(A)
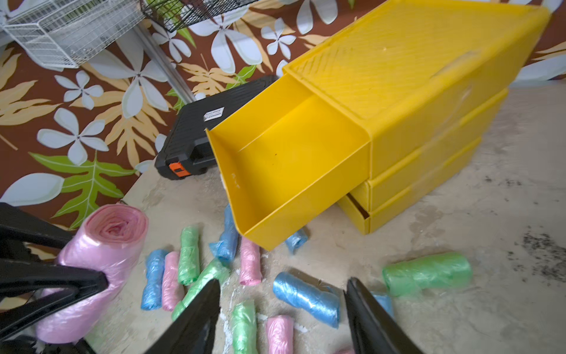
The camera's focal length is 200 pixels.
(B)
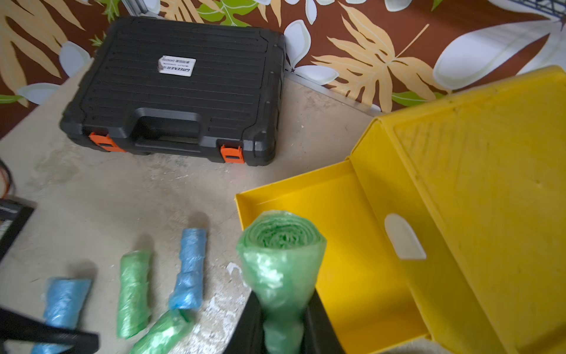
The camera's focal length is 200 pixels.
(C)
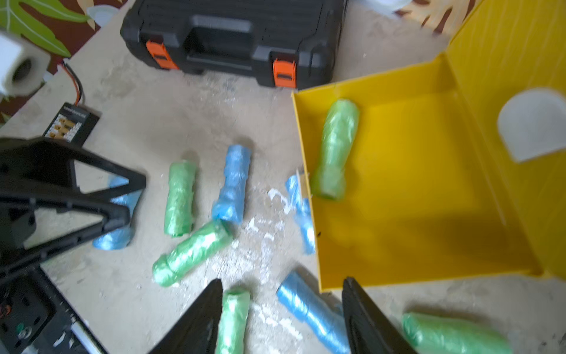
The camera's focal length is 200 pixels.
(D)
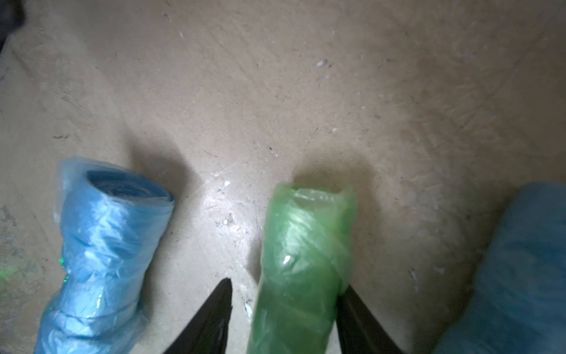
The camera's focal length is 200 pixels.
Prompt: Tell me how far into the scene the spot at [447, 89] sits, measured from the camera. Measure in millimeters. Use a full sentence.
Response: The range from the camera to the spot at [447, 89] is 92mm.

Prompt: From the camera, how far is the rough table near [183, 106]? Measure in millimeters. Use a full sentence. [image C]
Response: The distance from the camera to the rough table near [183, 106] is 375mm.

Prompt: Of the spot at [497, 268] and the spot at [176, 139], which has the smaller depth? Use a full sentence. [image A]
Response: Looking at the spot at [497, 268] and the spot at [176, 139], the camera sits closer to the spot at [497, 268].

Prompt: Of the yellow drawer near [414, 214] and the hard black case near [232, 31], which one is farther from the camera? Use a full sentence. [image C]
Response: When the hard black case near [232, 31] and the yellow drawer near [414, 214] are compared by camera distance, the farther is the hard black case.

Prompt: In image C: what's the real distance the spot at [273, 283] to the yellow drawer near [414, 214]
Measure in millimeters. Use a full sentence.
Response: The real-world distance between the spot at [273, 283] and the yellow drawer near [414, 214] is approximately 203mm.

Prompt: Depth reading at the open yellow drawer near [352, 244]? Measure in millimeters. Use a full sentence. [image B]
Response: The open yellow drawer near [352, 244] is at a depth of 278mm.

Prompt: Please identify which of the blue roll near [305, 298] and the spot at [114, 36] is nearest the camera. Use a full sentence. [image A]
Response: Between the blue roll near [305, 298] and the spot at [114, 36], the one closer to the camera is the blue roll near [305, 298].

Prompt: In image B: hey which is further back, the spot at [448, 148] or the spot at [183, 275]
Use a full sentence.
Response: Between the spot at [448, 148] and the spot at [183, 275], the one lying at greater depth is the spot at [183, 275].

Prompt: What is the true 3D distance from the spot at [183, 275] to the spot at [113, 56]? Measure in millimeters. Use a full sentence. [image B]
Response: distance from the spot at [183, 275] to the spot at [113, 56] is roughly 398mm

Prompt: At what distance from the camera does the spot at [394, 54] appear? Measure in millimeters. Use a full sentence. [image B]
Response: The range from the camera to the spot at [394, 54] is 361mm.

